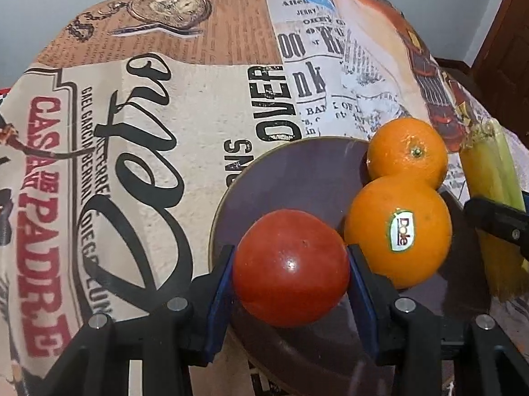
If a flashlight at the tomato at (291, 267) were aimed straight at the large orange at (399, 218), which way across the photo would its beam point, right or left?
Answer:
right
If this photo were rotated 180 degrees, which side of the tomato at (291, 267) would the large orange at (399, 218) be on: right or left?
Answer:
left
